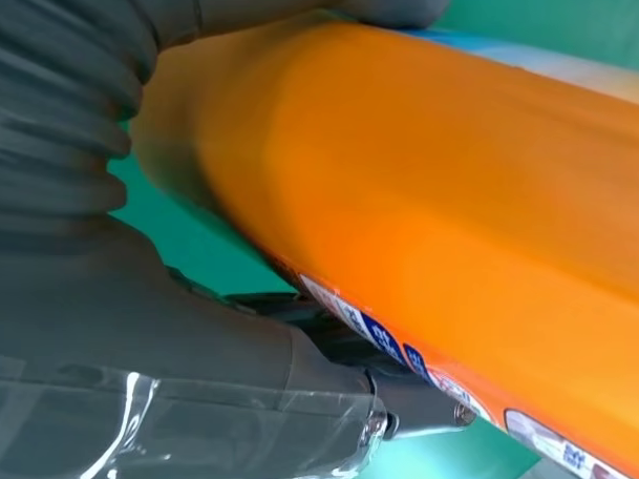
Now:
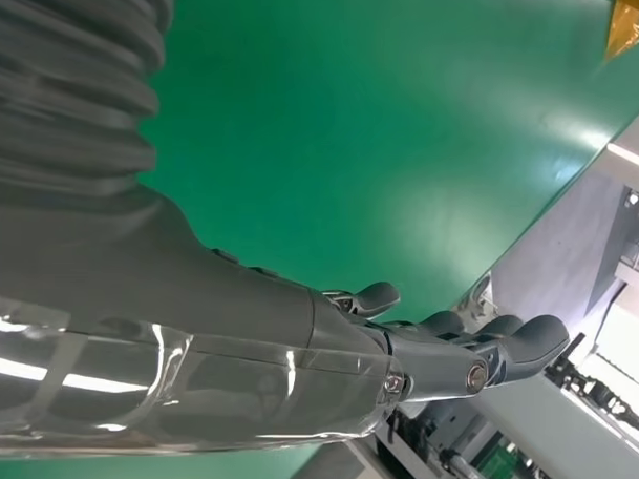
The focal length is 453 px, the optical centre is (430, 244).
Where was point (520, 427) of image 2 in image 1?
out of view
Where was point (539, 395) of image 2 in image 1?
out of view
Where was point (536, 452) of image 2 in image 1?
out of view
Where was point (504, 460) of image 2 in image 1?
out of view
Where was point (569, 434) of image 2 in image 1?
out of view
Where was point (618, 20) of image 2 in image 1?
out of view
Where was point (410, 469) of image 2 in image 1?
out of view
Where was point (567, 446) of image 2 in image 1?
out of view
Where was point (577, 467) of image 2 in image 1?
out of view
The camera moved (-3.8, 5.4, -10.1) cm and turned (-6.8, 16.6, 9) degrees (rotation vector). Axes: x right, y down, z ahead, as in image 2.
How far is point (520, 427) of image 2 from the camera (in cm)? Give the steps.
Match in image 1: out of view, so can't triangulate
Estimated depth ≈ 136.4 cm
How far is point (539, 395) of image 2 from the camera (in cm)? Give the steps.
Match in image 1: out of view, so can't triangulate
Estimated depth ≈ 139.7 cm
